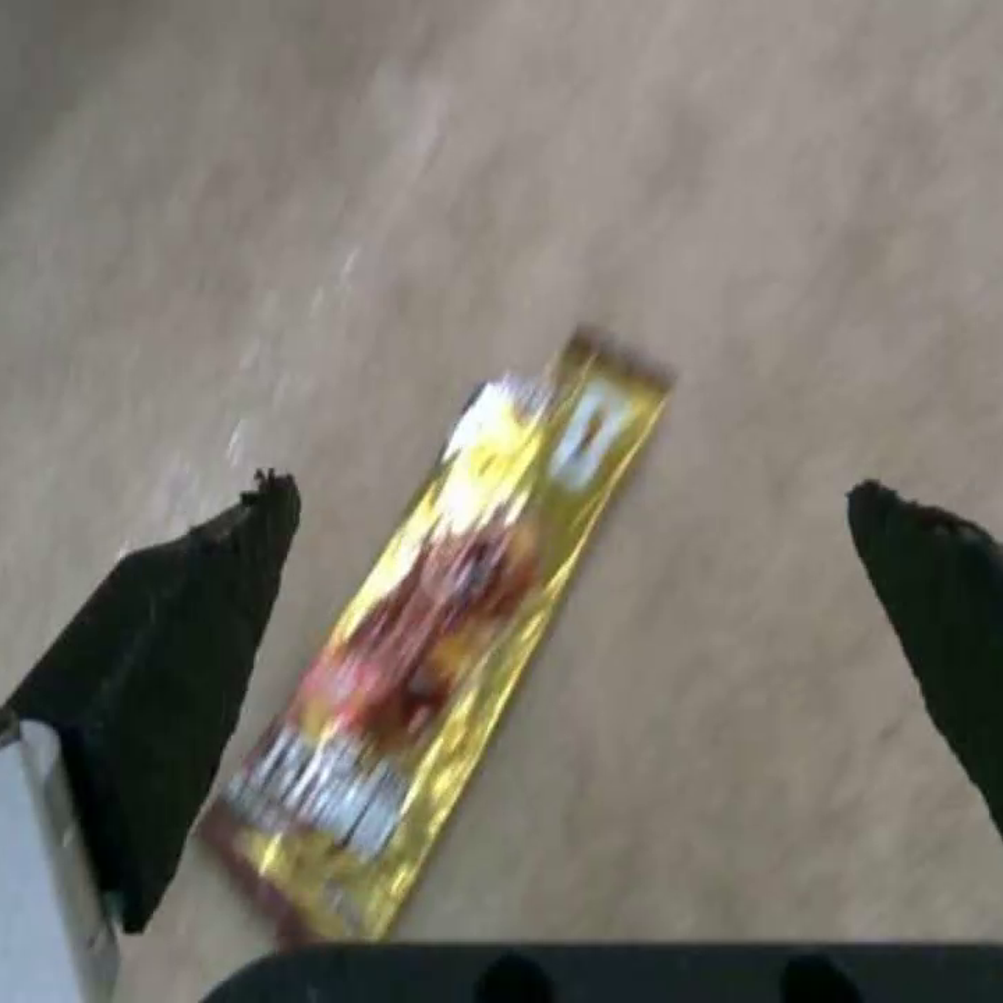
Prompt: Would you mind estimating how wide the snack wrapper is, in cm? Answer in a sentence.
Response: My estimate is 7.1 centimetres.

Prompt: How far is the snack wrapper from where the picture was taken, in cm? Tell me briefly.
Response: 25.2 centimetres or so.

